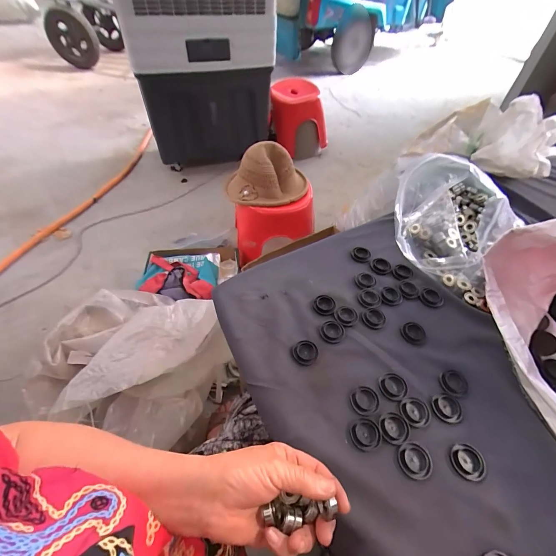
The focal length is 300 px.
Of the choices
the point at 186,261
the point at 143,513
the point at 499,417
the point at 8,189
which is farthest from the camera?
the point at 8,189

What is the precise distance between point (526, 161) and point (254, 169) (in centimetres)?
67.0

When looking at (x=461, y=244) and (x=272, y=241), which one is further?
(x=272, y=241)

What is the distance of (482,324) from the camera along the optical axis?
0.431m

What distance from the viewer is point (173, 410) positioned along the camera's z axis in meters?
0.645

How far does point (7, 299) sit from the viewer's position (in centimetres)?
99.1

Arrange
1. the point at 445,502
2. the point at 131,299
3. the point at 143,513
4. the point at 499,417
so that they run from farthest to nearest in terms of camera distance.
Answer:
the point at 131,299
the point at 499,417
the point at 445,502
the point at 143,513

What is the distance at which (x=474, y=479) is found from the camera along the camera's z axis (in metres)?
0.310

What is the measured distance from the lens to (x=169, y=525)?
0.252 metres

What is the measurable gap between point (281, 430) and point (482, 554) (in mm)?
211

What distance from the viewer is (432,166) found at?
471 mm

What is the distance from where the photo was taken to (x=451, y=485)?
308mm

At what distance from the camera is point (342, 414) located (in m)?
0.347

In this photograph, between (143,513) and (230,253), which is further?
(230,253)

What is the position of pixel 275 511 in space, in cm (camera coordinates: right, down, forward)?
(-0.2, 20.7, 26.5)

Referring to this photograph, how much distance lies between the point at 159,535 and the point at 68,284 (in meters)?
1.047

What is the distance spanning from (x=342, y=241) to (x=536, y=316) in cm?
29.3

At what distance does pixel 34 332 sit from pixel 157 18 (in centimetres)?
127.7

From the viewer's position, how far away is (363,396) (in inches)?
14.06

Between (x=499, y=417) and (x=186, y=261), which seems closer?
(x=499, y=417)

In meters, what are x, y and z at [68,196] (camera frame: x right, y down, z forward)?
(-0.962, -0.374, 1.377)

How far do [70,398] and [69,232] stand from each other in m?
0.979

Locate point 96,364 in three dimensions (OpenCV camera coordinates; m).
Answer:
(-0.292, 0.140, 0.482)
